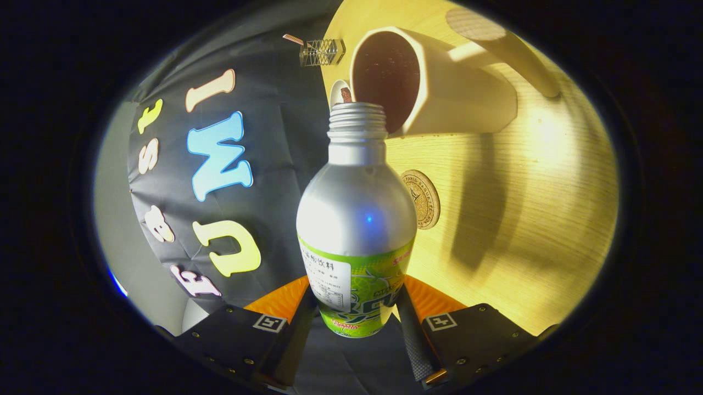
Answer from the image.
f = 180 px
At what distance from the camera does the cup at pixel x=423, y=82 appear, in centimeters? -> 4.1
Ranking the round cork coaster at pixel x=425, y=199 and point x=254, y=150 by distance from the camera, which comes out farther? -> point x=254, y=150
What distance is the bottle at pixel x=356, y=220 from the camera at, in centimeters? -> 7.2
